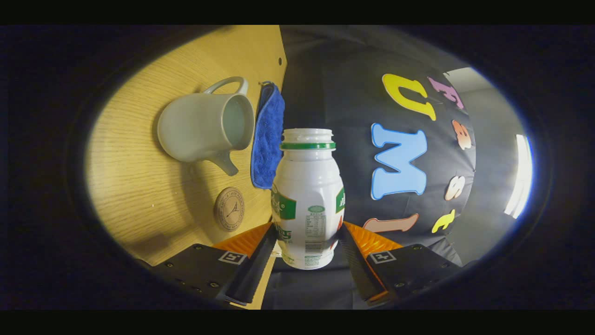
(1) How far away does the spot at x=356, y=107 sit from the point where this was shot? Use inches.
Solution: Depth: 18.2 in.
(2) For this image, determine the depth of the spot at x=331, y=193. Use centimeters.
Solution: Approximately 10.2 cm.
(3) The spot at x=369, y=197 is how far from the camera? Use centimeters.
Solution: Around 52.6 cm.
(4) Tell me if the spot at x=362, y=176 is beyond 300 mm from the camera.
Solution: Yes.
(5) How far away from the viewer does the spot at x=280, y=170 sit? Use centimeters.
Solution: Approximately 10.9 cm.
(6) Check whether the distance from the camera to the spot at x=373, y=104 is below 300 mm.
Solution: No.
